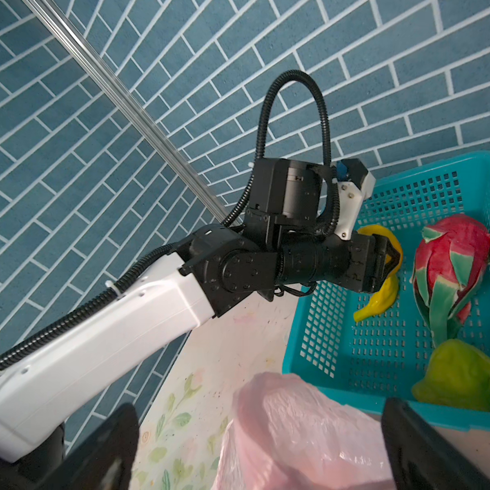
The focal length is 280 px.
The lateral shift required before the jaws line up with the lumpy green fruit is 215 mm right.
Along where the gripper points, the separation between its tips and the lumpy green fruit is 142 mm.
